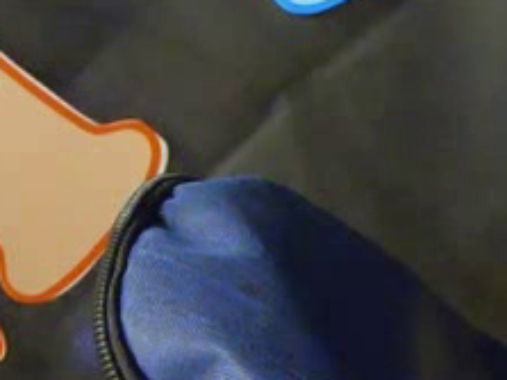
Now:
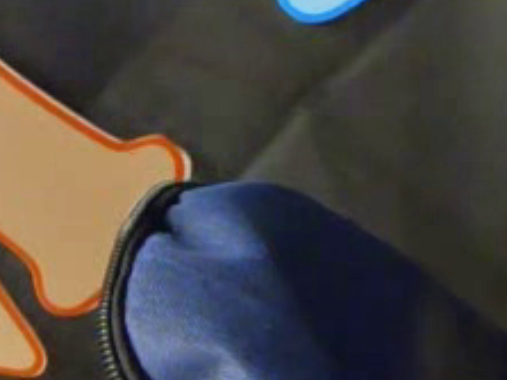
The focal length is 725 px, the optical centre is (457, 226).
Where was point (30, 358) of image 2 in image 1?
out of view
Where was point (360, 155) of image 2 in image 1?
[341, 151]
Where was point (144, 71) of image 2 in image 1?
[127, 54]
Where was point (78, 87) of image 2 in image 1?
[58, 66]
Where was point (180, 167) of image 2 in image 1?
[157, 154]
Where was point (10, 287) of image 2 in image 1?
out of view
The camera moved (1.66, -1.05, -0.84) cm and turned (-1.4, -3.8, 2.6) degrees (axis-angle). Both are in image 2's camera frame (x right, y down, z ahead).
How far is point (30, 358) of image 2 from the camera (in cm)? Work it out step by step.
In image 1: out of view, so can't triangulate
Depth: about 42.9 cm
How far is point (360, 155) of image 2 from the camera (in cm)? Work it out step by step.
In image 1: (341, 151)
Lens distortion: too large to triangulate
Depth: about 46.2 cm
